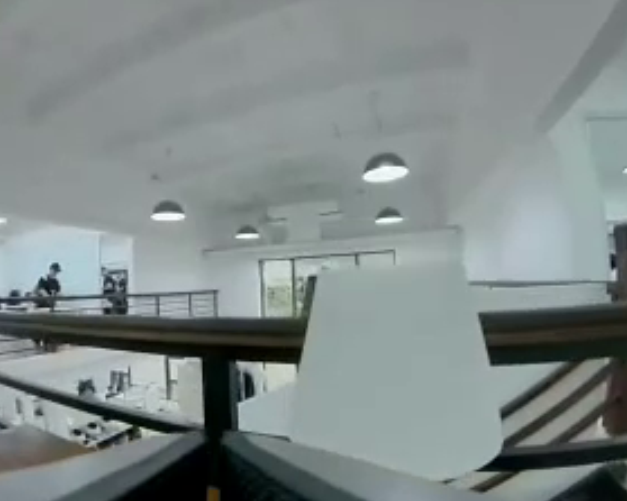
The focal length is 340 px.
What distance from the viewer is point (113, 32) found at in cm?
268.5

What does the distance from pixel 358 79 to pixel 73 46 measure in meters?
3.287

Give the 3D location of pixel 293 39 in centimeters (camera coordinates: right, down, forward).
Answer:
(-13.1, -223.0, 332.0)

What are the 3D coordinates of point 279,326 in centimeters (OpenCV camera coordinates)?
(-5.2, 12.4, 54.1)

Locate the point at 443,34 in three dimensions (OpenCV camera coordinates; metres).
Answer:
(1.469, -2.274, 3.354)

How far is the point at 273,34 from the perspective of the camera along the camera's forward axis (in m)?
3.210

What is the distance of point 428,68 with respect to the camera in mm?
3904

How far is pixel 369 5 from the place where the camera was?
2940mm

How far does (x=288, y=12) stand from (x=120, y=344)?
11.190ft

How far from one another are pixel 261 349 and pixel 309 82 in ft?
13.732

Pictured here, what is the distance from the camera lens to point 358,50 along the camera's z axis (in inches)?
141.08

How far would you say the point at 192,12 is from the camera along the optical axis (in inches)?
107.30

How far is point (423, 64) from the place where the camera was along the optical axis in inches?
150.47

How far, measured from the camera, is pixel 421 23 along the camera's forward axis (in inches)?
125.87

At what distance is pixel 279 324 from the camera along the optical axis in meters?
0.544

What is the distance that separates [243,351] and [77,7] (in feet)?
11.553
